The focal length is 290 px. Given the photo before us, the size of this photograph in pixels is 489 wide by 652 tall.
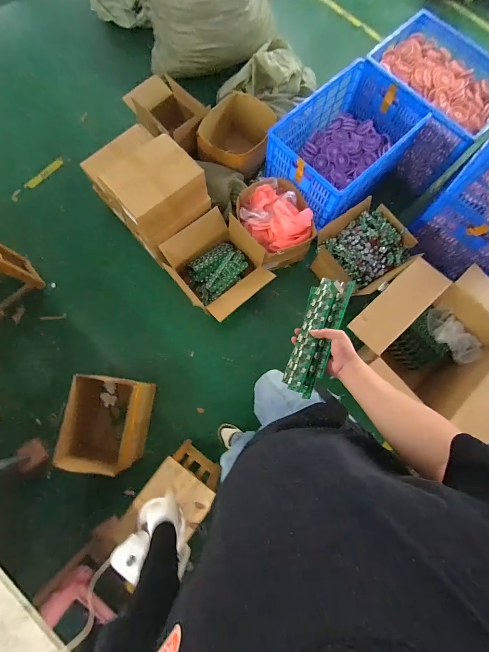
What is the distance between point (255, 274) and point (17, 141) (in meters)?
1.554

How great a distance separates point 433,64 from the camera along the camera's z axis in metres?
1.355

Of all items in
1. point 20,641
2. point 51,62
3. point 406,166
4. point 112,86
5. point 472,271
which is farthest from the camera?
point 112,86

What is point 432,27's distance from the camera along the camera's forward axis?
132.0 cm

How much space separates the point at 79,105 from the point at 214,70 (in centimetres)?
101.0

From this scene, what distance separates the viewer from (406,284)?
1.125 m

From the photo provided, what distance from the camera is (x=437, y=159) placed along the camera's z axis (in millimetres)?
1353

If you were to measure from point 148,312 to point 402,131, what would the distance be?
1509 millimetres

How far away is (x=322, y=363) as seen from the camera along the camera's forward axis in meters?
0.597

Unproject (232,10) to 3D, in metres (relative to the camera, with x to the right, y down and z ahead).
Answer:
(-0.056, -1.521, 1.413)

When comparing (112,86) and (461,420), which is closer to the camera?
(461,420)

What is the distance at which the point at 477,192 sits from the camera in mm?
1099

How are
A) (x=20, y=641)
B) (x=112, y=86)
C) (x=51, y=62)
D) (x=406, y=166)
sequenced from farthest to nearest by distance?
(x=112, y=86)
(x=51, y=62)
(x=406, y=166)
(x=20, y=641)

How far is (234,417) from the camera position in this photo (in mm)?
1360

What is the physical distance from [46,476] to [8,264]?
0.960m

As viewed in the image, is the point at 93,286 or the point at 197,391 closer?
the point at 197,391

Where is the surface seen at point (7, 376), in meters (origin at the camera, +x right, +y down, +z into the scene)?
(-1.106, 0.234, 1.366)

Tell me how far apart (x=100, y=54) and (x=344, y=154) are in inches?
69.09

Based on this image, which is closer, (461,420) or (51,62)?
(461,420)

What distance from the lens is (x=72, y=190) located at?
64.03 inches

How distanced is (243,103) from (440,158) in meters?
0.975

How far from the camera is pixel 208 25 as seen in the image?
4.743 ft

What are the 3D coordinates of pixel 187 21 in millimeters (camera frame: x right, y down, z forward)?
(-279, -1480, 1422)
